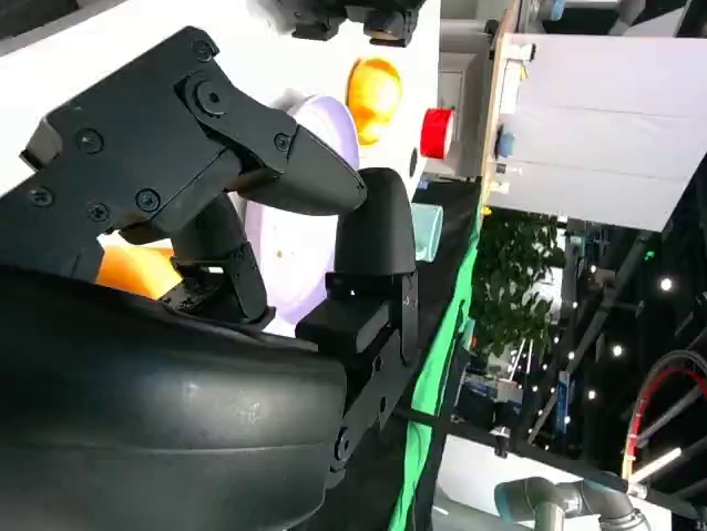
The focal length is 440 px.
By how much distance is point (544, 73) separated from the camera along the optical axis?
7.366 ft

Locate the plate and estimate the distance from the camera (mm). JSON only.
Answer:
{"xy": [339, 123], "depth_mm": 405}

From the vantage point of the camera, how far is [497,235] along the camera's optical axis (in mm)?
3929

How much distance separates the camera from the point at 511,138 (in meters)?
2.467

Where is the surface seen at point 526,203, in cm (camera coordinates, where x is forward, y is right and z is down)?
(274.0, 109.4, -39.3)

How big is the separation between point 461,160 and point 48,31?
2499mm

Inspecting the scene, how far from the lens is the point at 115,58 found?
198mm

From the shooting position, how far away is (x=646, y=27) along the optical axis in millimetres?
2438

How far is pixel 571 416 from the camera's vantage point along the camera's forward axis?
4.852 metres

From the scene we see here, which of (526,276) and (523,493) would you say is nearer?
(523,493)

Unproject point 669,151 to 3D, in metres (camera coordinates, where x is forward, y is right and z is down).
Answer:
(2.275, 1.671, -0.605)

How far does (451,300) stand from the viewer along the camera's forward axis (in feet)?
3.566

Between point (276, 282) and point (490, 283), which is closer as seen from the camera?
point (276, 282)

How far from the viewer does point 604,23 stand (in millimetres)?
2419

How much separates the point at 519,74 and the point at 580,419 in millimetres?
4132

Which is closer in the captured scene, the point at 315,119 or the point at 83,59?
the point at 83,59

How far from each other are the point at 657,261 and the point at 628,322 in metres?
0.730

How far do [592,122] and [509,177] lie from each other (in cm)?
53.2
